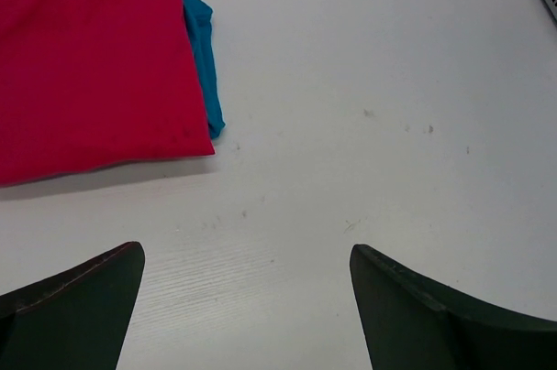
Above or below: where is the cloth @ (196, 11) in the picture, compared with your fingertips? above
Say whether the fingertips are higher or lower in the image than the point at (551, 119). lower
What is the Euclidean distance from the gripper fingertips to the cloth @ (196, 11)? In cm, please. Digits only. 41.3
